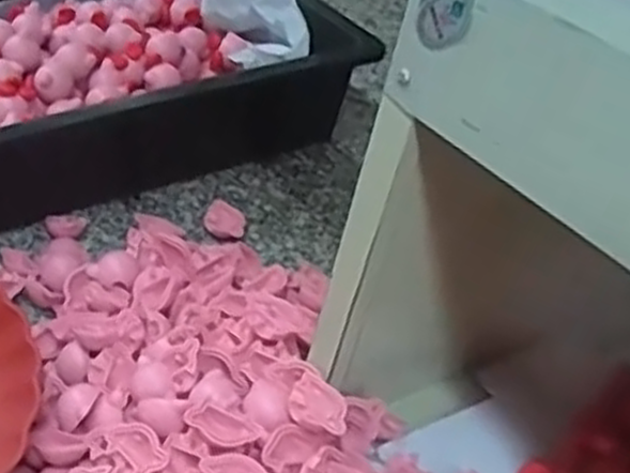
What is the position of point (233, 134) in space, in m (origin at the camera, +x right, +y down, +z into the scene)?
(-0.065, -0.080, 0.671)

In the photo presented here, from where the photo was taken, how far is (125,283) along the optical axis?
1.711ft

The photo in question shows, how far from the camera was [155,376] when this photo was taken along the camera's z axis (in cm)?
44.0

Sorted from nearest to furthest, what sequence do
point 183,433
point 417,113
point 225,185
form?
point 417,113, point 183,433, point 225,185

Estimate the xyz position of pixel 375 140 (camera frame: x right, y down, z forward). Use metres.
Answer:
(0.024, -0.040, 0.372)

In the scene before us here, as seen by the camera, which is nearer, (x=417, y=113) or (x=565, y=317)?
(x=417, y=113)

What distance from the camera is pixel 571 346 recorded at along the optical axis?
550 mm

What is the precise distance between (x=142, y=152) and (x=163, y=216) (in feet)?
0.164

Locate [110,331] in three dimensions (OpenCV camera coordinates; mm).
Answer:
(-115, 53, 467)

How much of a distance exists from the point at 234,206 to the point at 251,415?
252mm

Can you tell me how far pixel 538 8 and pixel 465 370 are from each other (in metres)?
0.289

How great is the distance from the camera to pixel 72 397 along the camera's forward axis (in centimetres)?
41.9

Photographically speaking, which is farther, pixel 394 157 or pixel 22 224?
pixel 22 224

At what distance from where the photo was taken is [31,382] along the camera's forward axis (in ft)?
1.403

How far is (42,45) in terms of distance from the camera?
65.4cm

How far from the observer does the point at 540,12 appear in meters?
0.297

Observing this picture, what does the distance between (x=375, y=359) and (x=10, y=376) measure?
7.83 inches

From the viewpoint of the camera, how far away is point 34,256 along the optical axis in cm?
55.6

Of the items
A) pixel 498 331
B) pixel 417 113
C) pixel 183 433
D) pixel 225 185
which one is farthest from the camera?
pixel 225 185

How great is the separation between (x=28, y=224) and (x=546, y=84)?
0.399 metres

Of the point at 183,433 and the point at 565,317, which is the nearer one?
the point at 183,433

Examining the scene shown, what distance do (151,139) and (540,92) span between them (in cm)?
36.7

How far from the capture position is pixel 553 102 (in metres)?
0.303
